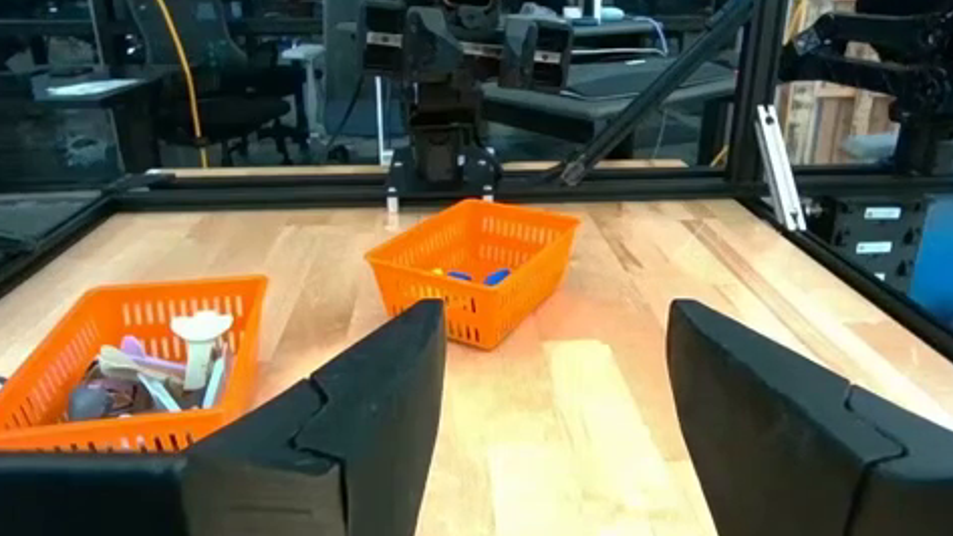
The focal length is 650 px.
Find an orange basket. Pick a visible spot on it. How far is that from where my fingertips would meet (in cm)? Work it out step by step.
Where the fingertips would meet: at (554, 328), depth ≈ 11.0 cm
Orange basket: at (480, 238), depth ≈ 59.9 cm
Forward = object depth - fingertip depth = 59.9 - 11.0 = 48.9 cm
Right of the fingertips ≈ -2.2 cm
Down from the fingertips ≈ 0.3 cm
Total distance = sqrt(forward^2 + right^2 + down^2) = sqrt(48.9^2 + (-2.2)^2 + 0.3^2) = 49.0 cm
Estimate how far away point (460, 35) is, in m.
0.540
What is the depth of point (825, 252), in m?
0.632
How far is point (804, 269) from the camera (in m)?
0.606
